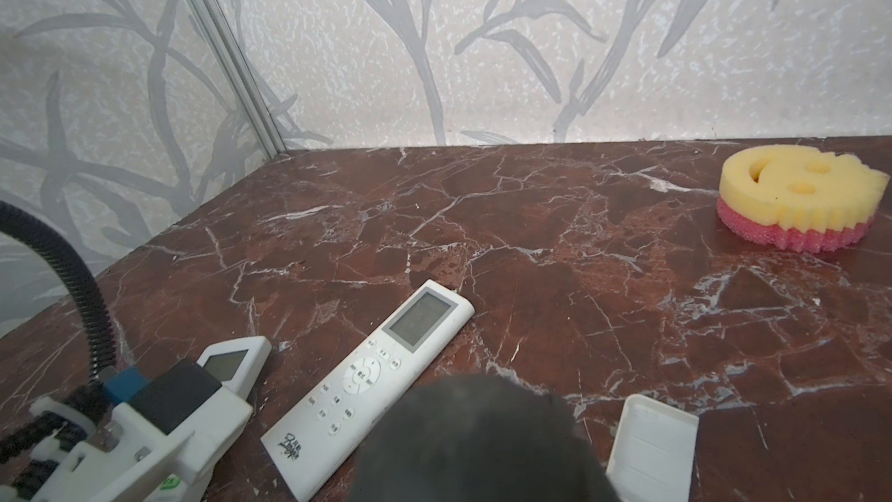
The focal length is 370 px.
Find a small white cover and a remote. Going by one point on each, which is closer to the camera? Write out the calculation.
Small white cover: at (653, 451), depth ≈ 19.9 cm
Remote: at (319, 432), depth ≈ 23.3 cm
Compare the depths: 19.9 < 23.3
Closer: small white cover
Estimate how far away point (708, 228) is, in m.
0.332
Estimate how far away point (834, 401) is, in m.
0.206
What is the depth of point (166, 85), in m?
0.625
